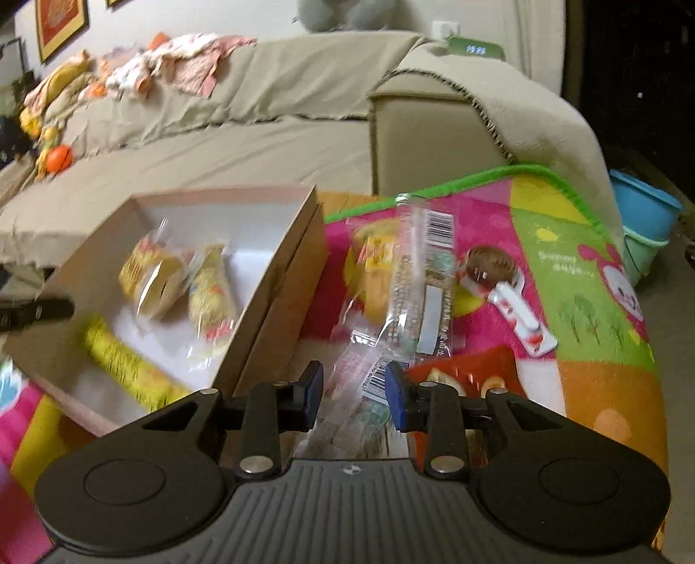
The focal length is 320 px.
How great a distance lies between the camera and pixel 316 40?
0.728 meters

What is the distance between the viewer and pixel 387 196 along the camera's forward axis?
1.187 feet

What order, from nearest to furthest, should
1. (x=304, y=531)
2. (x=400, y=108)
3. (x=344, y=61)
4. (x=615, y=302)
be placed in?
(x=304, y=531) < (x=615, y=302) < (x=400, y=108) < (x=344, y=61)

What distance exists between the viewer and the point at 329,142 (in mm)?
671

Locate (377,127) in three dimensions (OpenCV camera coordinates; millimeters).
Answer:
(26, -178, 316)

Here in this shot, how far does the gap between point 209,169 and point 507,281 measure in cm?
63.0

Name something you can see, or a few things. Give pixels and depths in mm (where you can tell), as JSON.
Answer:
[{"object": "colourful mat", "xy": [587, 313], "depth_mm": 207}, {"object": "red snack bag", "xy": [469, 378], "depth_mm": 158}, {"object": "white wrapper", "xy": [500, 278], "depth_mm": 227}, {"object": "clear snack packet", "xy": [417, 300]}, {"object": "long yellow bar", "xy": [126, 360], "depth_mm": 176}]

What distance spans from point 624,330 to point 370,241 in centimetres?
22.3

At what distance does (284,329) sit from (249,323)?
0.041m

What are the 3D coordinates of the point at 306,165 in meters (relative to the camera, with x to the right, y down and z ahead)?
(-0.090, -0.247, 0.587)

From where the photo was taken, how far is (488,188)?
313 millimetres

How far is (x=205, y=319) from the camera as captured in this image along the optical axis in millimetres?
199

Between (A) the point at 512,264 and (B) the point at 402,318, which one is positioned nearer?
(B) the point at 402,318

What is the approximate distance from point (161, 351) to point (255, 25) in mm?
1182

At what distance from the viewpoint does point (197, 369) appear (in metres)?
0.191

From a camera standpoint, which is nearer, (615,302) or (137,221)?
(615,302)

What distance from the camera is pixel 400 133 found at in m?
0.308

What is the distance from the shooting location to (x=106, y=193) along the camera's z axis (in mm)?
644
